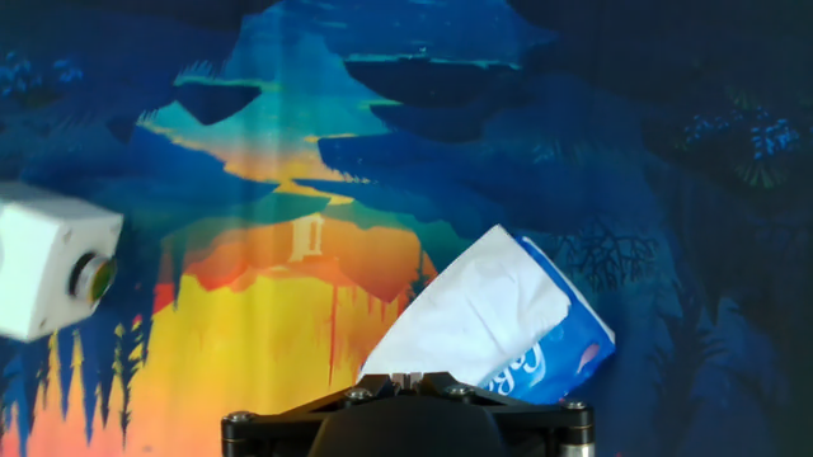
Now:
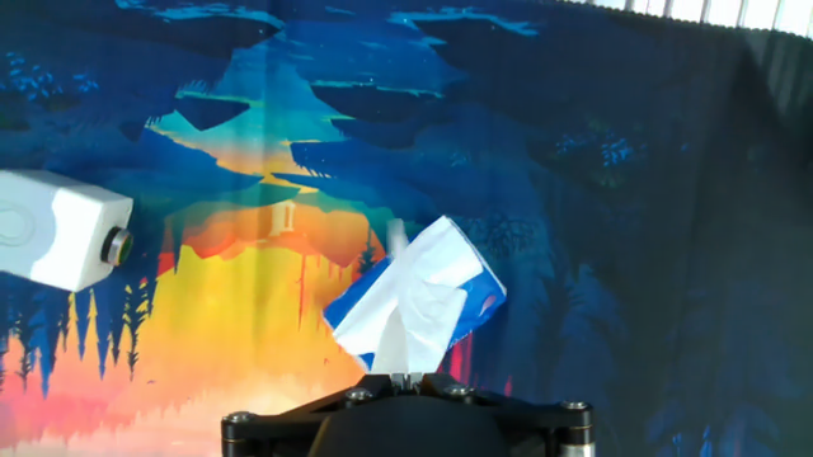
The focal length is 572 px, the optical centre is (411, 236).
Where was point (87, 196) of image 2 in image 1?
[41, 212]
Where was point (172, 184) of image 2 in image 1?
[169, 196]
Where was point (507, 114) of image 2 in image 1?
[618, 89]
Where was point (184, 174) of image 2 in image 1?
[184, 183]
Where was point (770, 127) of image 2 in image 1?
out of view
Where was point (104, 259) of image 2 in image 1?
[72, 293]
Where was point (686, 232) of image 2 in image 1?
out of view
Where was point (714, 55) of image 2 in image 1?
out of view
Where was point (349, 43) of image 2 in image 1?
[393, 3]
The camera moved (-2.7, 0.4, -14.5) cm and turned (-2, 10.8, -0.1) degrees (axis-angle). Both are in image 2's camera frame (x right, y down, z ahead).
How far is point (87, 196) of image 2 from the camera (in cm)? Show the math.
Same point in image 1: (41, 212)
Lens distortion: small
With the camera's turn undone = (41, 212) rotated by (2, -10.8, 0.1) degrees = (-137, 186)
Parallax in x = -137 - 87 = -224 px
Pixels from centre = -137 - 411 = -548 px
Depth = (focal length · move right - pixels from centre · move ahead) / parallax = (572 · (-2.7) - (-548) · (-14.5)) / (-224) = (-1544.4 - 7946) / (-224) = -9490.4 / (-224) = 42.4 cm
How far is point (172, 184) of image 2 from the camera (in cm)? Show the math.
Same point in image 1: (169, 196)
Lens distortion: small
With the camera's turn undone = (169, 196) rotated by (2, -10.8, 0.1) degrees = (28, 170)
Parallax in x = 28 - 172 = -144 px
Pixels from centre = 28 - 411 = -383 px
Depth = (focal length · move right - pixels from centre · move ahead) / parallax = (572 · (-2.7) - (-383) · (-14.5)) / (-144) = (-1544.4 - 5553.5) / (-144) = -7097.9 / (-144) = 49.3 cm
